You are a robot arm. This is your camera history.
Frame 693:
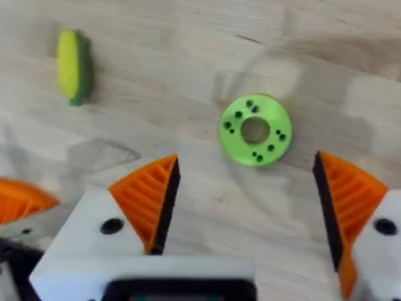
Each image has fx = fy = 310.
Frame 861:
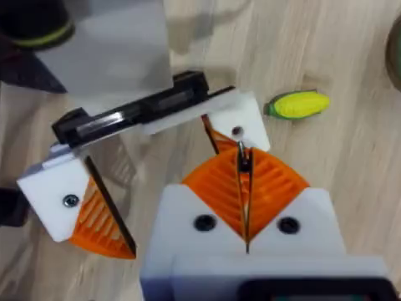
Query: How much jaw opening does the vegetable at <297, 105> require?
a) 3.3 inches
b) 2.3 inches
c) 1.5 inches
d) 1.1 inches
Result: c
